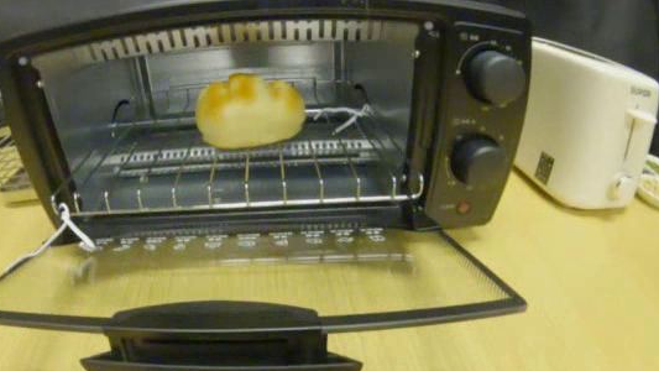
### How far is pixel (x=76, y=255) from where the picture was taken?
266 mm

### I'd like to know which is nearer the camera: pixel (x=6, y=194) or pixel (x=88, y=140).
Pixel (x=88, y=140)

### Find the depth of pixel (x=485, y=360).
197 mm

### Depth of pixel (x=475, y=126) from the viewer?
242 mm

